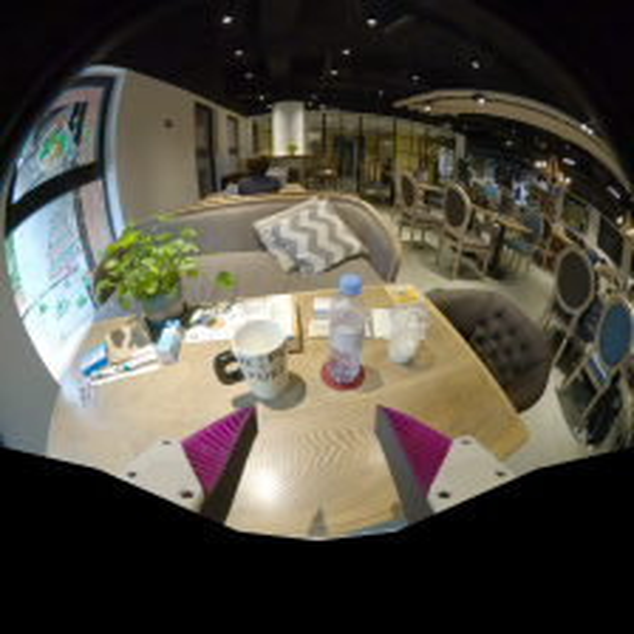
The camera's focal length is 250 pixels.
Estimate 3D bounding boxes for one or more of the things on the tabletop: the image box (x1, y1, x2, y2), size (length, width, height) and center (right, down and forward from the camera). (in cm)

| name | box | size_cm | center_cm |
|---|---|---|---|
| white mug | [215, 320, 289, 399] | [11.8, 9.1, 12.9] | [-11.1, 8.3, 42.9] |

